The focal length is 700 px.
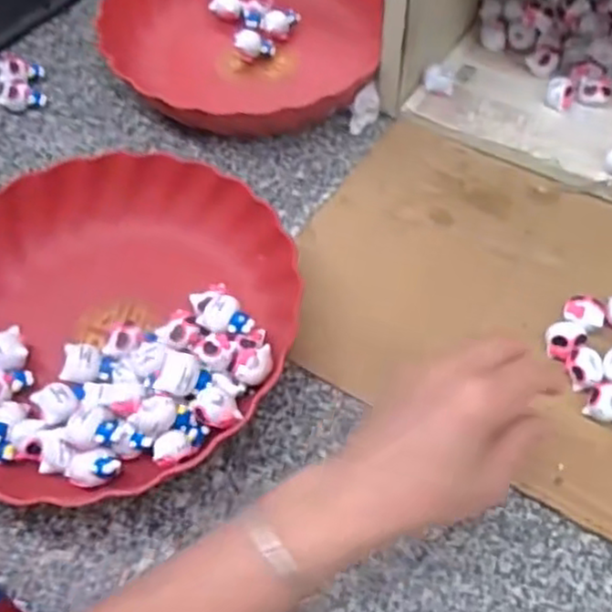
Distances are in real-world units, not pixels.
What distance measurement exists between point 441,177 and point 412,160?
2.9 centimetres

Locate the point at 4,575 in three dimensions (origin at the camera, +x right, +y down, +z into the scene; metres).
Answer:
(-0.170, 0.153, 0.412)

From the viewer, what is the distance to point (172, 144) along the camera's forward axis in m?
0.589

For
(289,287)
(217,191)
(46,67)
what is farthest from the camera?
(46,67)

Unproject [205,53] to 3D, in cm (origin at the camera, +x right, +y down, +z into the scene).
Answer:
(-8.8, -22.7, 64.9)

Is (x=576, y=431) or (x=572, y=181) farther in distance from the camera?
(x=572, y=181)

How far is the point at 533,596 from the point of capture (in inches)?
14.85

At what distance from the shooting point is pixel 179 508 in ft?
1.384

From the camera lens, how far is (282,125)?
568mm

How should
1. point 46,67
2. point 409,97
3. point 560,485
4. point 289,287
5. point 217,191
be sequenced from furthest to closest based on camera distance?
point 46,67, point 409,97, point 217,191, point 289,287, point 560,485

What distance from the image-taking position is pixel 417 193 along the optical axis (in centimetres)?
53.9

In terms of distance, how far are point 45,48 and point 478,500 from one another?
562 mm

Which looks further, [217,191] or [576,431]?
[217,191]

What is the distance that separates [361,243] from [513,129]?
0.165 metres

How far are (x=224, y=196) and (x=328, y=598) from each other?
0.271 meters

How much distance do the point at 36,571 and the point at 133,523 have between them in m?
0.057

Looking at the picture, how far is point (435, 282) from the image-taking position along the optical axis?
498mm

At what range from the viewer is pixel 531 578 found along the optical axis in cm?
38.2

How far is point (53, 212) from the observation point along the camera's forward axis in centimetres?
51.5

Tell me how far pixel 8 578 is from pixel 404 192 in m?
0.367

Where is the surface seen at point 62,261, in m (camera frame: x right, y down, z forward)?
(-0.169, -0.031, 0.514)

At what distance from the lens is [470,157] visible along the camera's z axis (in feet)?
1.822

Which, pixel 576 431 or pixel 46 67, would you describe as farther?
pixel 46 67
